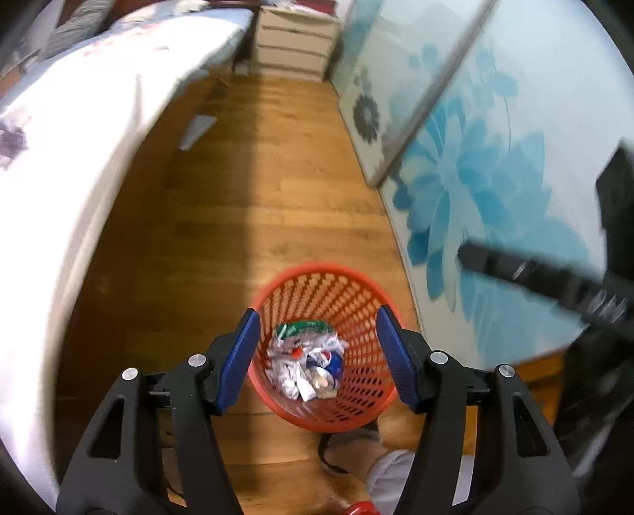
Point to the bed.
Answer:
[71, 131]

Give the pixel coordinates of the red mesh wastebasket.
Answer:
[325, 349]

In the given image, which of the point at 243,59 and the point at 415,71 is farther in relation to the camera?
the point at 243,59

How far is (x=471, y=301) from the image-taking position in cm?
52.1

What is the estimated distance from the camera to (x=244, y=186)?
0.767 m

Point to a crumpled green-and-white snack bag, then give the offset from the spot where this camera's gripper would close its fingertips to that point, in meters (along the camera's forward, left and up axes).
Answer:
(303, 329), offset (0.394, 0.030, -0.127)

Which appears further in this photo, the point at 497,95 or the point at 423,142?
the point at 423,142

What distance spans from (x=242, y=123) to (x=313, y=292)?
87.8cm

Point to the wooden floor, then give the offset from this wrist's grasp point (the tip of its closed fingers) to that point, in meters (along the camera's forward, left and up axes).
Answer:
[277, 206], offset (0.636, 0.126, 0.193)

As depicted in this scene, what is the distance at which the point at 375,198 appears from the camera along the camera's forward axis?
923 millimetres

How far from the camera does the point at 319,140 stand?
102.2 cm

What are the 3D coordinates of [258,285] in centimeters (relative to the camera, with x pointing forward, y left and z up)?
(62.4, 15.4, -7.5)

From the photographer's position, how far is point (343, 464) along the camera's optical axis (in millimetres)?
381

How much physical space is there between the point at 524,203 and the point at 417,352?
1.699 ft

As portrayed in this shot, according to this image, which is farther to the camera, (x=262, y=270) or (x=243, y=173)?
(x=243, y=173)

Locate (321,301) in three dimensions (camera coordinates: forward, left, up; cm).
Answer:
(50.8, -0.9, -9.5)

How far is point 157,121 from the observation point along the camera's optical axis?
0.202m

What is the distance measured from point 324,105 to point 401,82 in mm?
647

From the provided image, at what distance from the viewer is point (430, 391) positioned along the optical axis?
0.205ft

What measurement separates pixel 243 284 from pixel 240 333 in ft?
1.791

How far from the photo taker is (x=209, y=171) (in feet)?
2.485
